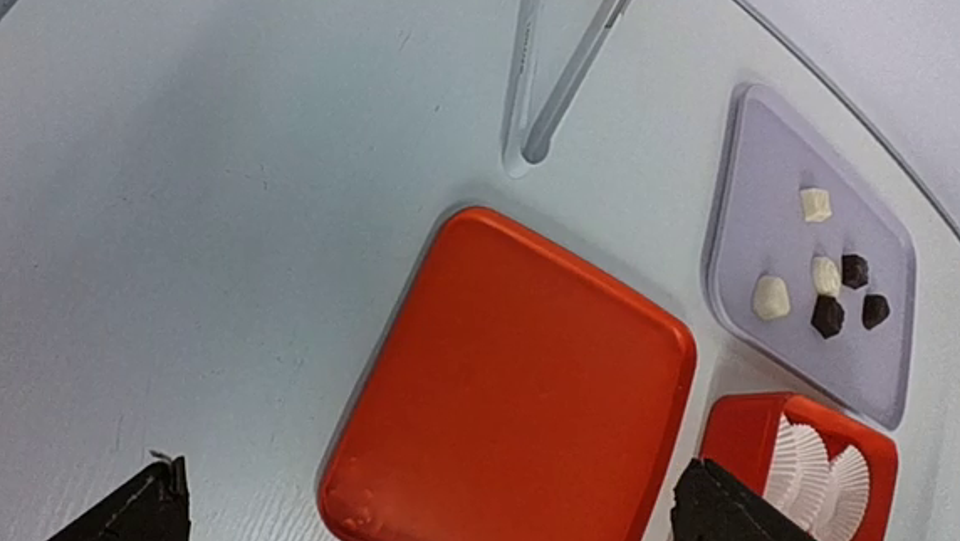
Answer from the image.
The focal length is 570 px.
Q: Left or right: which way must the jaws travel to line up with the dark chocolate at pixel [826, 320]?
A: Right.
Q: Can you tell how far the orange lid at pixel [499, 464] is from the camera in m? Round it.
A: Approximately 0.28 meters.
Q: Am I, at my fingertips, closer than 0.67 meters to the lilac tray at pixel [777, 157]? Yes or no?
A: Yes.
